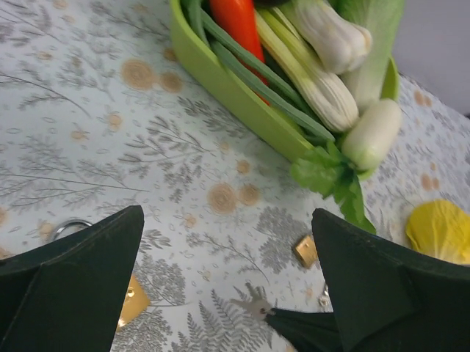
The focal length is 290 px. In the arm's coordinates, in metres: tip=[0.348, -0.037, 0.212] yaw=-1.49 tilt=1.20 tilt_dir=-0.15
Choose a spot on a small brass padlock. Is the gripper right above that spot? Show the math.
Small brass padlock: pixel (306, 251)
Spot straight below the gripper: (137, 234)
Gap right in the image ~ 0.231 m
Gap up in the image ~ -0.015 m
Image right, in the arm's axes = (cos(yaw), sin(yaw)) = (cos(-1.49), sin(-1.49)) = (0.081, -0.997)
Image up, in the arm's axes = (-sin(yaw), cos(yaw)) = (0.997, 0.081)
Move = gap right * image right + gap up * image up = 0.231 * (0.081, -0.997) + (-0.015) * (0.997, 0.081) = (0.004, -0.232) m
Target = tip + move = (0.348, -0.037) + (0.004, -0.232) = (0.352, -0.269) m
Distance to move = sqrt(0.004**2 + (-0.232)**2) = 0.232 m
Lined up (within 0.02 m)? 0.232 >= 0.02, so no
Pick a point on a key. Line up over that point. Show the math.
Key: pixel (253, 306)
Spot straight below the gripper: (137, 234)
Gap right in the image ~ 0.151 m
Gap up in the image ~ -0.083 m
Image right, in the arm's axes = (cos(yaw), sin(yaw)) = (cos(-1.49), sin(-1.49)) = (0.081, -0.997)
Image up, in the arm's axes = (-sin(yaw), cos(yaw)) = (0.997, 0.081)
Move = gap right * image right + gap up * image up = 0.151 * (0.081, -0.997) + (-0.083) * (0.997, 0.081) = (-0.071, -0.157) m
Target = tip + move = (0.348, -0.037) + (-0.071, -0.157) = (0.277, -0.194) m
Distance to move = sqrt((-0.071)**2 + (-0.157)**2) = 0.172 m
Already lined up (within 0.02 m)? 0.172 >= 0.02, so no
